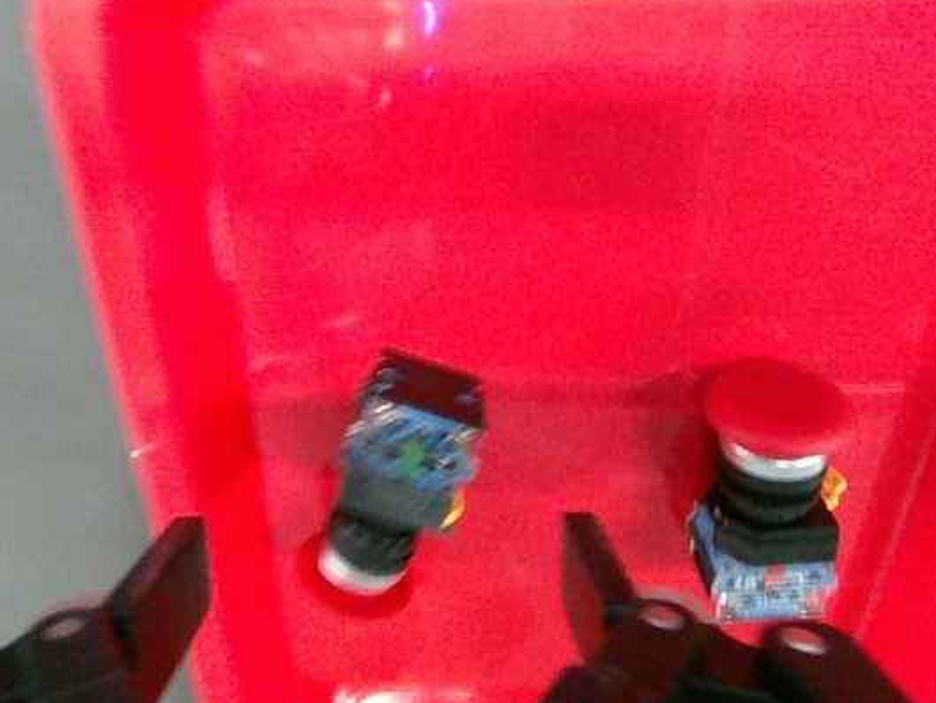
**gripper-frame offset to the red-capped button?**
It needs 4.3 inches right, 1.2 inches up and 1.4 inches forward.

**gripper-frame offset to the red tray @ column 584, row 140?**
It needs 2.0 inches right, 4.1 inches up and 1.1 inches forward.

